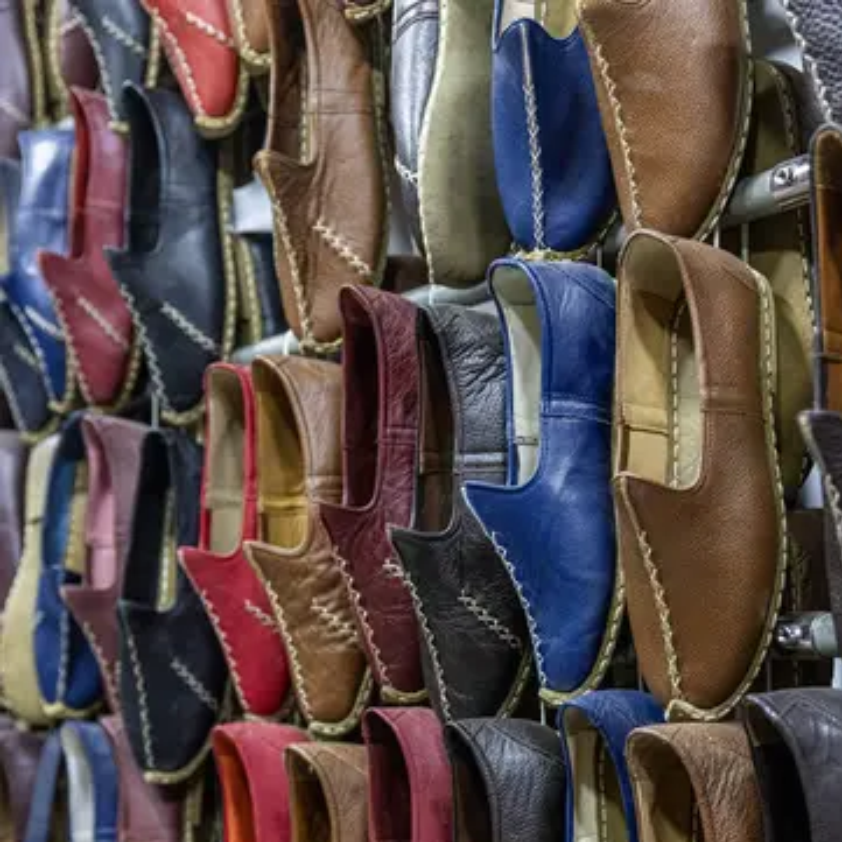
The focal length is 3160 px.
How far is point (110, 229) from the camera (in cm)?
247.4
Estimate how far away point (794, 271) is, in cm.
187.5
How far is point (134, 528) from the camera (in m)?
2.410
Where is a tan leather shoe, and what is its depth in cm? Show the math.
Location: (696, 472)
Opposite edges: (686, 243), (705, 714)
Apparent span = sqrt((705 - 686)^2 + (714 - 243)^2) = 471 px
Physical span ≈ 27.3 cm
Depth = focal length * physical span / apparent span = 3160 * 27.3 / 471 = 183.2 cm
